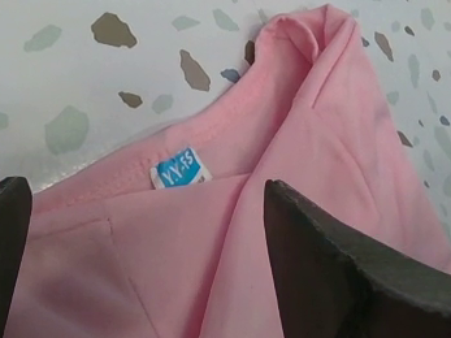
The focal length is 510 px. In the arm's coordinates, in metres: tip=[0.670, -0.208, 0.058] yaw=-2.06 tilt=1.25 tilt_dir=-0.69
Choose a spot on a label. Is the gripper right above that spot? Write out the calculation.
Label: pixel (183, 169)
Spot straight below the gripper: (94, 206)
Offset right in the picture ≈ 0.037 m
Offset up in the picture ≈ 0.018 m
Picture right, in the arm's axes = (cos(yaw), sin(yaw)) = (cos(-2.06), sin(-2.06)) = (-0.470, -0.883)
Picture up, in the arm's axes = (-sin(yaw), cos(yaw)) = (0.883, -0.470)
Move = offset right × picture right + offset up × picture up = 0.037 × (-0.470, -0.883) + 0.018 × (0.883, -0.470) = (-0.001, -0.041) m
New position = tip + move = (0.670, -0.208) + (-0.001, -0.041) = (0.669, -0.249) m
Length of the move = √((-0.001)² + (-0.041)²) = 0.041 m
Lined up (within 0.02 m)? 0.041 ≥ 0.02, so no
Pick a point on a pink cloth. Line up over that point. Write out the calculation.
Pink cloth: pixel (146, 308)
Spot straight below the gripper: (94, 206)
Offset right in the picture ≈ 0.021 m
Offset up in the picture ≈ -0.033 m
Picture right, in the arm's axes = (cos(yaw), sin(yaw)) = (cos(-2.06), sin(-2.06)) = (-0.470, -0.883)
Picture up, in the arm's axes = (-sin(yaw), cos(yaw)) = (0.883, -0.470)
Move = offset right × picture right + offset up × picture up = 0.021 × (-0.470, -0.883) + (-0.033) × (0.883, -0.470) = (-0.039, -0.003) m
New position = tip + move = (0.670, -0.208) + (-0.039, -0.003) = (0.631, -0.211) m
Length of the move = √((-0.039)² + (-0.003)²) = 0.039 m
Lined up before moving (within 0.02 m)? 0.039 ≥ 0.02, so no
